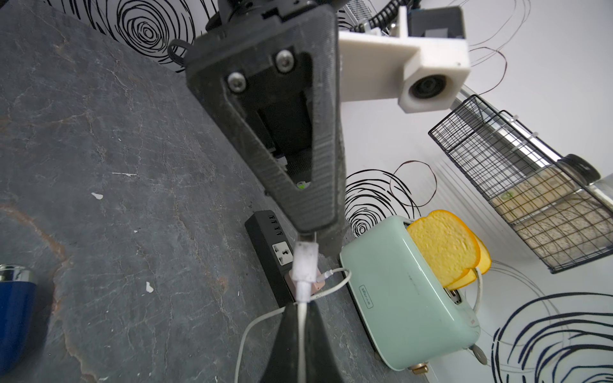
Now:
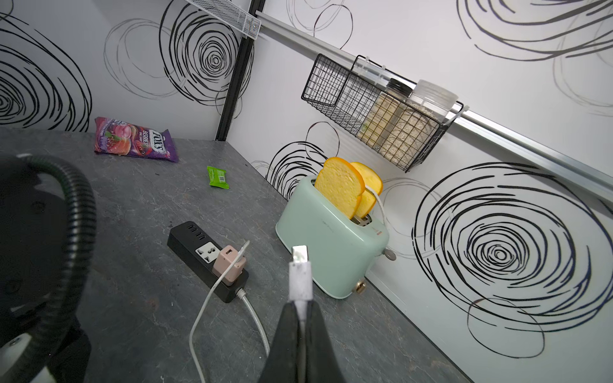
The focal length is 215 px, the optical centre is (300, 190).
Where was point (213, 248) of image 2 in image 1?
[286, 250]
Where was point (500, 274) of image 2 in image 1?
out of view
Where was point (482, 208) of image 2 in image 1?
out of view
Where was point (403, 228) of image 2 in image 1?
[486, 323]
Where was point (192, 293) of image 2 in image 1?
[257, 290]
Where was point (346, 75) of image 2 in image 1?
[478, 125]
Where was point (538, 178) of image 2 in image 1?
out of view
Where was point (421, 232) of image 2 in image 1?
[510, 339]
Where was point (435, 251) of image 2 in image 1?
[523, 371]
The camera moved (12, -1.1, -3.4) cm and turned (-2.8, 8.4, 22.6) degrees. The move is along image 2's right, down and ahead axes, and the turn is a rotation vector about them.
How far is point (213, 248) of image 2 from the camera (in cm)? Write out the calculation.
Match in image 1: (286, 250)
Lens distortion: small
With the camera's turn undone = (286, 250) rotated by (2.8, -8.4, -22.6) degrees = (277, 247)
Shift in x = 277 − 213 = 64 px
Pixels from centre = 277 − 300 = -23 px
Depth = (focal length × move right − pixels from centre × move ahead) ÷ shift = (215 × 12 − (-23) × (-3.4)) ÷ 64 = (2580 − 78.2) ÷ 64 = 2501.8 ÷ 64 = 39.1 cm
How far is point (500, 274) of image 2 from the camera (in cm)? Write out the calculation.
Match in image 1: out of view, so can't triangulate
Depth ≈ 44.5 cm
